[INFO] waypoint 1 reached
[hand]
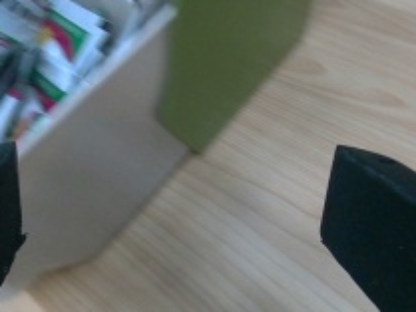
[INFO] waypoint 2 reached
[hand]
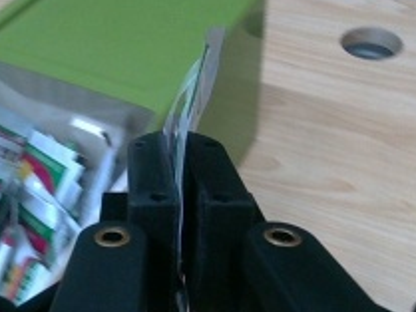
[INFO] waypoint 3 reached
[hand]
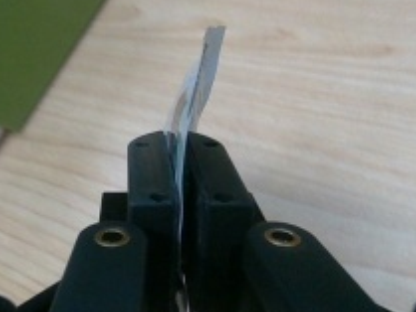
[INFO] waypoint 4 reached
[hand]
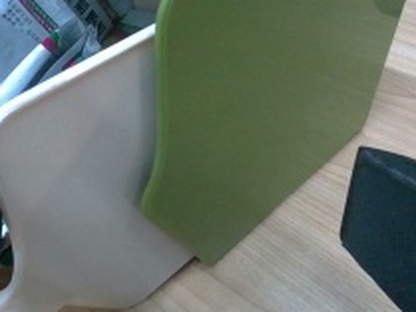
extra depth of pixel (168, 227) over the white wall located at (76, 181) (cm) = 4.5
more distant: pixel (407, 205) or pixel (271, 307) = pixel (271, 307)
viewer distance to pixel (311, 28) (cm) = 14.6
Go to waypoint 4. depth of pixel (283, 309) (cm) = 17.4
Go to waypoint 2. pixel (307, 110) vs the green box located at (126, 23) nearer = green box located at (126, 23)
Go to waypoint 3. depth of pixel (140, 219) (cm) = 7.8
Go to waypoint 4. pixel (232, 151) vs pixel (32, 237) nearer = pixel (32, 237)
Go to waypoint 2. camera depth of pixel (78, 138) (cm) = 24.8
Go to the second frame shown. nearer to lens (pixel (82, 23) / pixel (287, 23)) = pixel (82, 23)
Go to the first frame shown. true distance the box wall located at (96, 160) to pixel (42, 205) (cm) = 2.8
